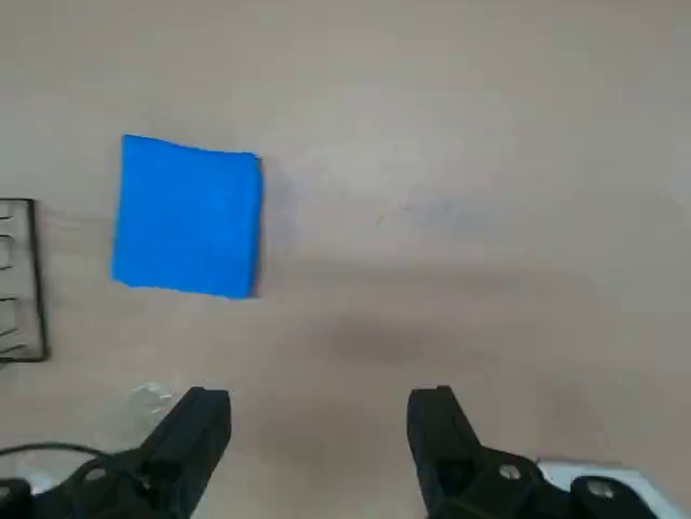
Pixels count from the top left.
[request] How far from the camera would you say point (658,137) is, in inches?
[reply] 19.8
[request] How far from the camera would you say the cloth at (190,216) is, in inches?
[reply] 20.5
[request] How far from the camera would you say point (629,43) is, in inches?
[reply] 19.3
